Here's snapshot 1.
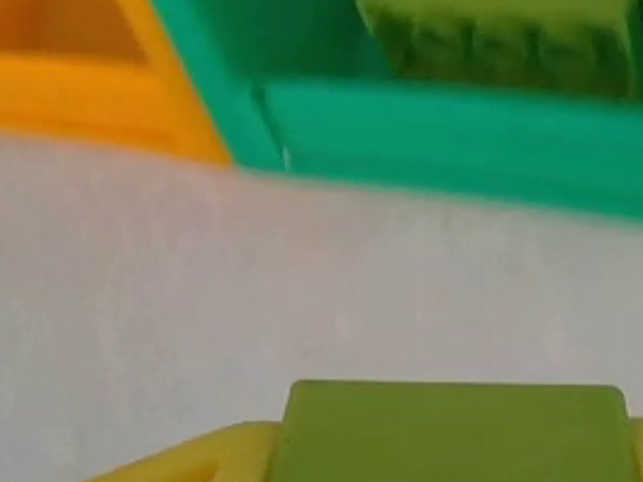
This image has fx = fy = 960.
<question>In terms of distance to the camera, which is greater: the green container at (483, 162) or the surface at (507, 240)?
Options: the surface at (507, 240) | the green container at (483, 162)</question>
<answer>the surface at (507, 240)</answer>
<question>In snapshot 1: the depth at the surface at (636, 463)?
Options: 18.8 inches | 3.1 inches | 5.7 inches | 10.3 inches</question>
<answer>3.1 inches</answer>
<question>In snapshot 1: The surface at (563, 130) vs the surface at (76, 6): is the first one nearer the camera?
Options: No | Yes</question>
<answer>Yes</answer>
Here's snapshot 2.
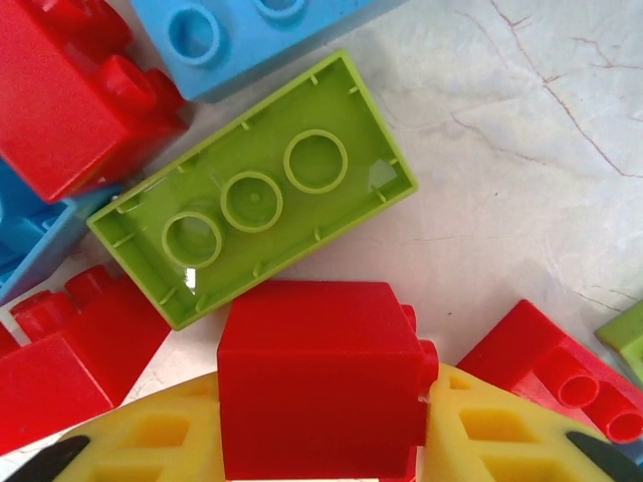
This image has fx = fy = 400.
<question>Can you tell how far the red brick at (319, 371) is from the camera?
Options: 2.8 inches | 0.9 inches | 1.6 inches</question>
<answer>2.8 inches</answer>
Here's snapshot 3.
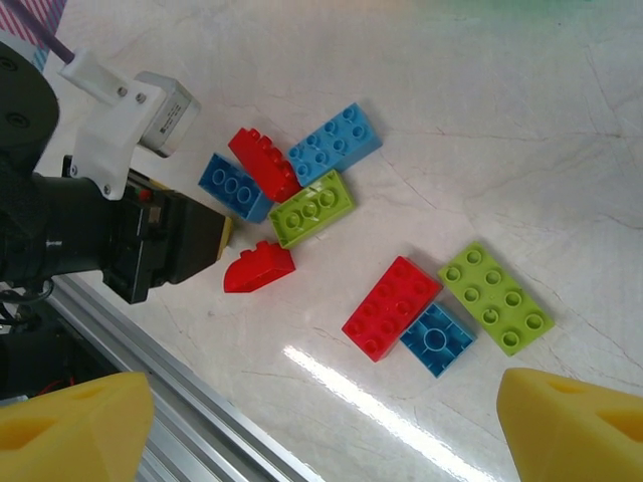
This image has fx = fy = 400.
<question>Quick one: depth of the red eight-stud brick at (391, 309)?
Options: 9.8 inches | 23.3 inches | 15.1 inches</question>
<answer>9.8 inches</answer>
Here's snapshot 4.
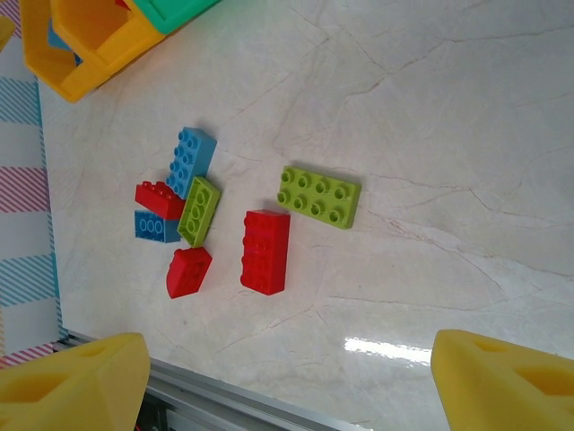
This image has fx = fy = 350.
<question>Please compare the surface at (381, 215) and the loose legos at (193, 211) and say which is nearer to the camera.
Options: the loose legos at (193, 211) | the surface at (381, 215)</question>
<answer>the surface at (381, 215)</answer>
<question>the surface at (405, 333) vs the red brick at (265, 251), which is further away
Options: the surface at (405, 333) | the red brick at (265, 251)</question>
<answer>the red brick at (265, 251)</answer>
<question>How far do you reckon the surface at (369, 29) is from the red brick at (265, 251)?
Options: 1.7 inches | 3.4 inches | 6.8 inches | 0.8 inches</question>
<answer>6.8 inches</answer>
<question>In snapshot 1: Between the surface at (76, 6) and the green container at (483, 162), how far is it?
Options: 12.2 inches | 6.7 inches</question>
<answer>6.7 inches</answer>
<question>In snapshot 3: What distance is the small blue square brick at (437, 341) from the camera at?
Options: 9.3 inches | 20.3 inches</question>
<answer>9.3 inches</answer>
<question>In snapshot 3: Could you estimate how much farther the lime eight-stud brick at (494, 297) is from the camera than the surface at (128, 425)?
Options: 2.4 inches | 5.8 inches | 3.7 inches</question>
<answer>5.8 inches</answer>
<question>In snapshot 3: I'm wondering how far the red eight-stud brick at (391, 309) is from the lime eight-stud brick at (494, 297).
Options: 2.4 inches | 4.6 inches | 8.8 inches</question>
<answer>2.4 inches</answer>
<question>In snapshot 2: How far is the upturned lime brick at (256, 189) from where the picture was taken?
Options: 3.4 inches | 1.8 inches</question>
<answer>3.4 inches</answer>
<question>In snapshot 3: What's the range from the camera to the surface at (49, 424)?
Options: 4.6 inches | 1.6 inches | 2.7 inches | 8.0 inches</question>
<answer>2.7 inches</answer>
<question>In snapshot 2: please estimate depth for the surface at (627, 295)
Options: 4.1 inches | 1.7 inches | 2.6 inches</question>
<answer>4.1 inches</answer>
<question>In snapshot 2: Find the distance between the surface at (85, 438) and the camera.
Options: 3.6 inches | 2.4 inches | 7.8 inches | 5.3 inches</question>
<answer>2.4 inches</answer>
